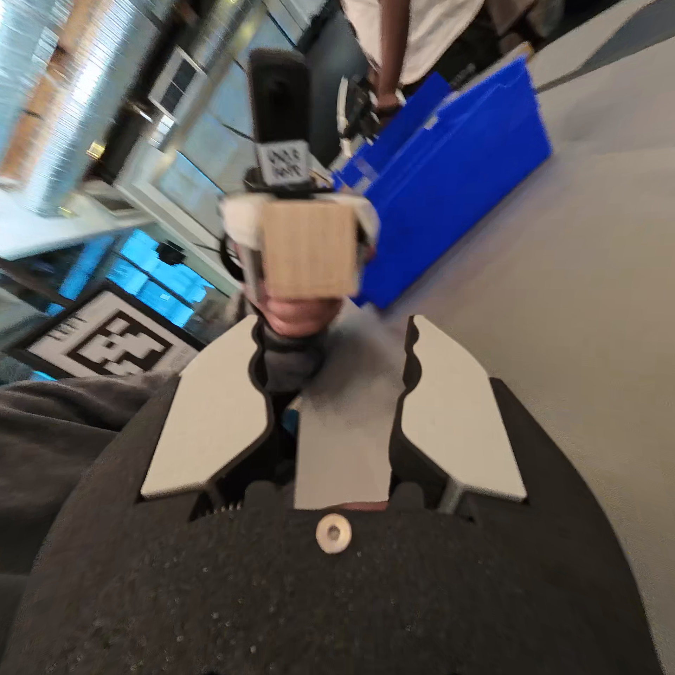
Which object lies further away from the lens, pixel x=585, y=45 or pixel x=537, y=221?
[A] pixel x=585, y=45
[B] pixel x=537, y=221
[A]
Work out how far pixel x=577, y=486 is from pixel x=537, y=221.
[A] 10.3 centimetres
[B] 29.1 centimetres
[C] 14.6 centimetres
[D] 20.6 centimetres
[B]
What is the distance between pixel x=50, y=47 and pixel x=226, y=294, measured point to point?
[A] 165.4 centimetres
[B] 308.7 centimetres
[B]
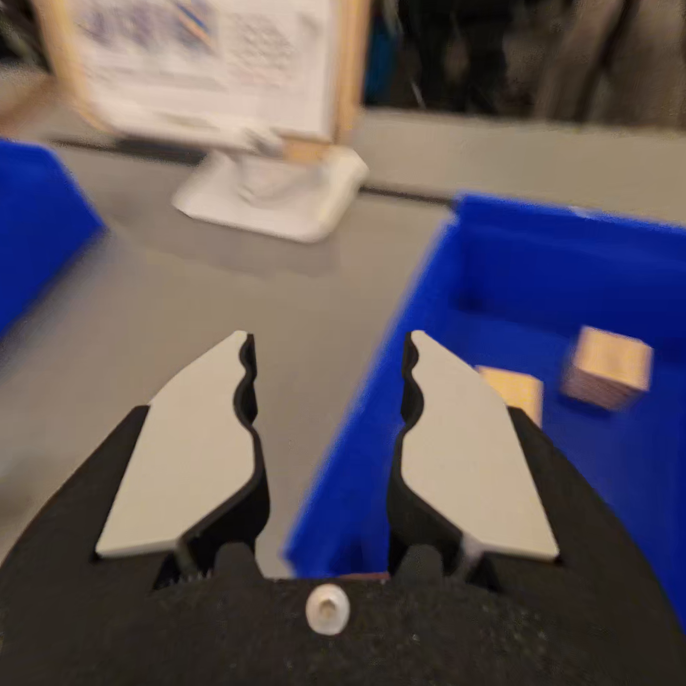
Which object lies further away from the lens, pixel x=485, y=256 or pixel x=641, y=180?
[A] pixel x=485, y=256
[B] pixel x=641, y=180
[B]
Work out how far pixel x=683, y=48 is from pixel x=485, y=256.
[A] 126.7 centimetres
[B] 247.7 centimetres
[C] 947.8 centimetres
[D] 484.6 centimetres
[B]
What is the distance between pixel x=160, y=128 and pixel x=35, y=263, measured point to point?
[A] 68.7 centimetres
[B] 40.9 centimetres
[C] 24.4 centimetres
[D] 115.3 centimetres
[C]
